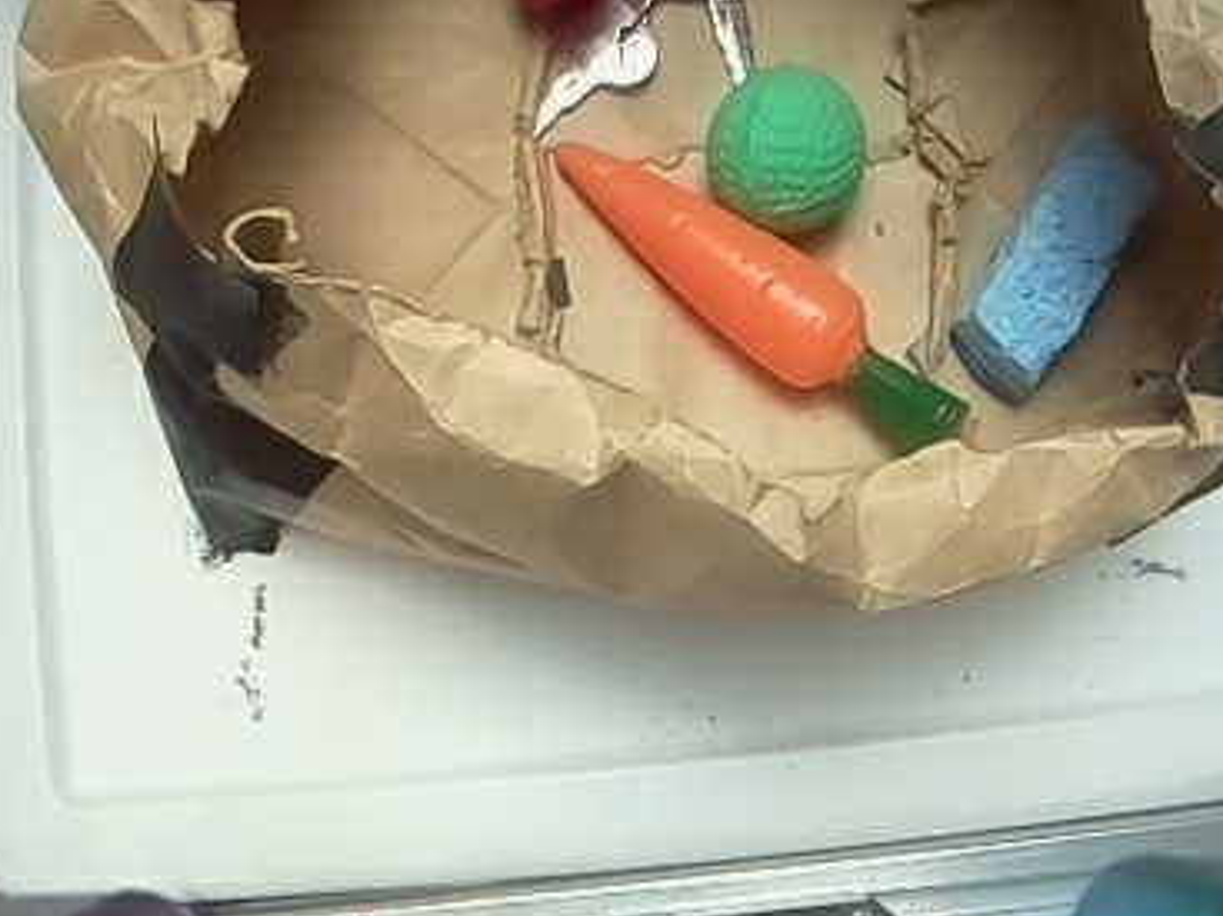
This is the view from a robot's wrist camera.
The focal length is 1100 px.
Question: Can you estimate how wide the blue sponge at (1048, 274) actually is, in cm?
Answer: 2.7 cm

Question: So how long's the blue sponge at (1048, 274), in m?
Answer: 0.072 m

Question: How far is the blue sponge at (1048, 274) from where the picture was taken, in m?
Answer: 0.277 m

